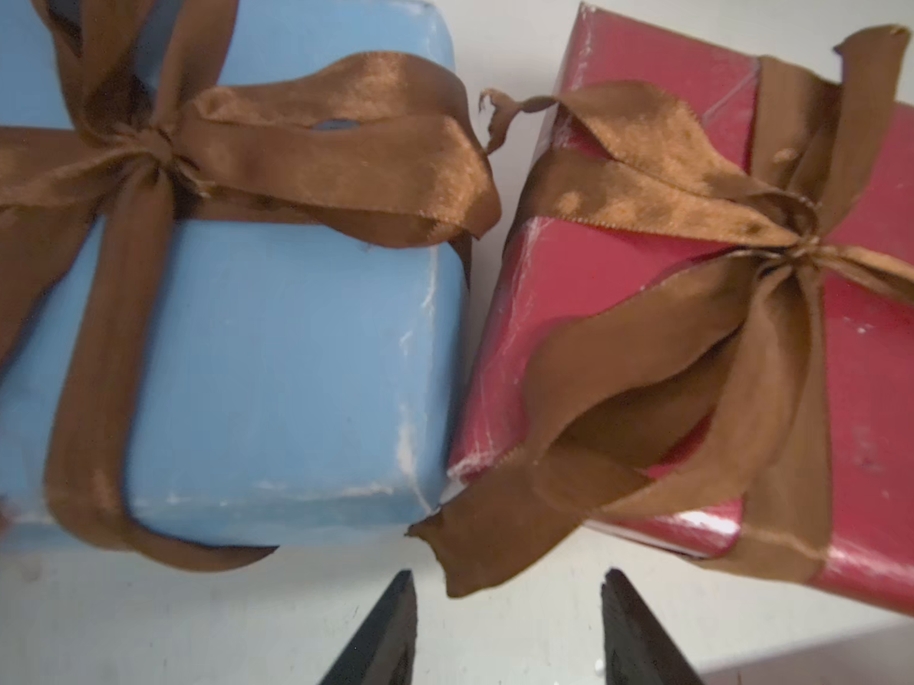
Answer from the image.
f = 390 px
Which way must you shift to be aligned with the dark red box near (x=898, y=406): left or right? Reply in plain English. Measured against the claw, the dark red box near (x=898, y=406) lies right.
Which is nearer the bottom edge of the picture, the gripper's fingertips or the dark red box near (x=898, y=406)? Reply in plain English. The gripper's fingertips are nearer the bottom of the picture than the dark red box near (x=898, y=406).
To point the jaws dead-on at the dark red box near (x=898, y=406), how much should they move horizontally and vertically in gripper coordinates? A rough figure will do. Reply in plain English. To line the gripper up with the dark red box near (x=898, y=406) in its own frame, it should move 10 centimetres to the right and 3 centimetres up.
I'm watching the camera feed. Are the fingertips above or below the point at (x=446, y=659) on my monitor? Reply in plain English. The fingertips appear above the point at (x=446, y=659) in the frame.
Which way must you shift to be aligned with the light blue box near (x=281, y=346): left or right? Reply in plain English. Measured against the claw, the light blue box near (x=281, y=346) lies left.
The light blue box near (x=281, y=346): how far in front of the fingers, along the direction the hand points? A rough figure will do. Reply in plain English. For the fingertips to be even with the light blue box near (x=281, y=346), the arm must advance 2 centimetres.
